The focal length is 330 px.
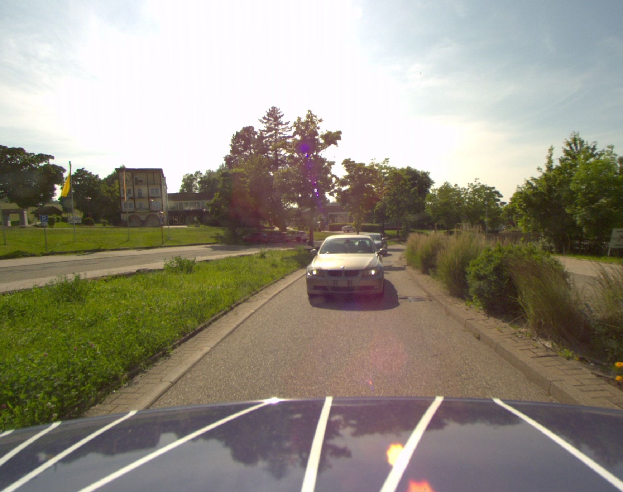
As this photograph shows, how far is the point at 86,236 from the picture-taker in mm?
31999

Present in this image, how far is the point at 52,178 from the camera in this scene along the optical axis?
79137 millimetres

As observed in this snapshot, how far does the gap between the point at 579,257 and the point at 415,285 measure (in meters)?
11.7

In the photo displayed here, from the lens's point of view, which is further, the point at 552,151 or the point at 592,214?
the point at 552,151

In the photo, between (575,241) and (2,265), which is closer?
(575,241)

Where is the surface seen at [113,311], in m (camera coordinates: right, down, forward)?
(-3.47, 1.15, 6.03)

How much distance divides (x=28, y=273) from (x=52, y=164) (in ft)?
276

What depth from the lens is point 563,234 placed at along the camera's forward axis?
15.2 metres

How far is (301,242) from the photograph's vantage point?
45183 millimetres

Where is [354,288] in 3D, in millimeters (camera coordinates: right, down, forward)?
(1031, 980, 7542)

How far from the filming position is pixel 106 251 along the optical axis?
2863 centimetres

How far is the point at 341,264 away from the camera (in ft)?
26.3

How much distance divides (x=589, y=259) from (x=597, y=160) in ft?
22.7

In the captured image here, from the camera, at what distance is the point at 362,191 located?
33.5m

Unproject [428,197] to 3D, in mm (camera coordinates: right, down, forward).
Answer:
(23820, -9771, 64201)

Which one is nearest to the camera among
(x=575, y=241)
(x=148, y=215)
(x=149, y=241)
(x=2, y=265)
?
(x=575, y=241)

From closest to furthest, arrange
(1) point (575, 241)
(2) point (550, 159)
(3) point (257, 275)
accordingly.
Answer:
1. (3) point (257, 275)
2. (1) point (575, 241)
3. (2) point (550, 159)

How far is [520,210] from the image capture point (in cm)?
1826

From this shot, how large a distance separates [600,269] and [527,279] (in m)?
11.3

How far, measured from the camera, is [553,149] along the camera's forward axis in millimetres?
15712

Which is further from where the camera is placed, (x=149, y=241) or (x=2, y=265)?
(x=149, y=241)

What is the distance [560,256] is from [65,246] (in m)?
34.4

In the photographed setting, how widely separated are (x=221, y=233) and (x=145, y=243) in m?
12.4
